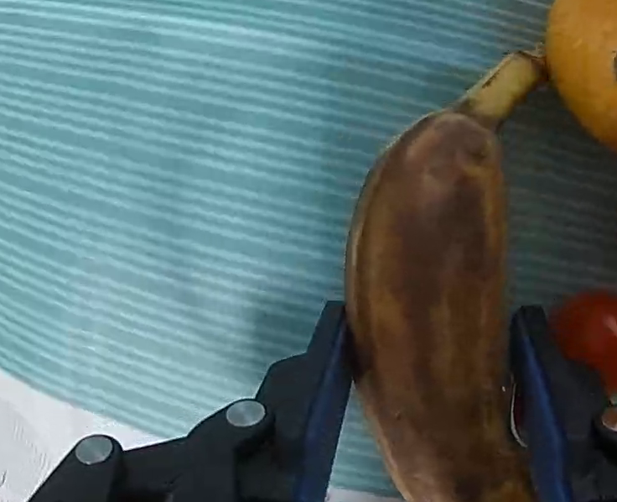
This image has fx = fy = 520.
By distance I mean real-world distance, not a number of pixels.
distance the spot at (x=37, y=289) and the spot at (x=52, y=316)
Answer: 0.009 metres.
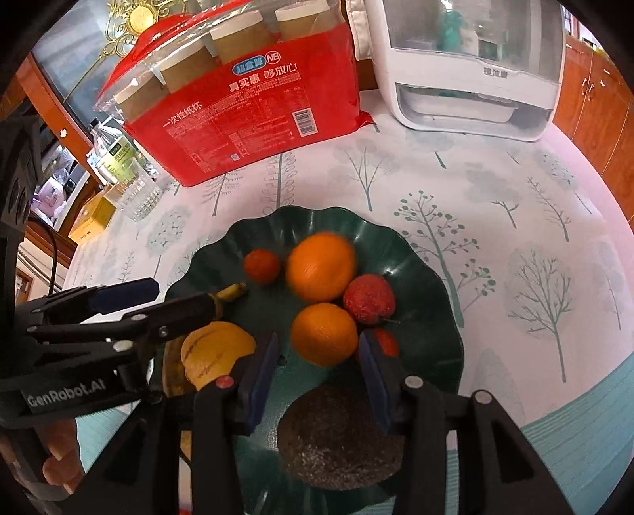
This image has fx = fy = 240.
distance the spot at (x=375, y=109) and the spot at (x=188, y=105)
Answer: 0.257 metres.
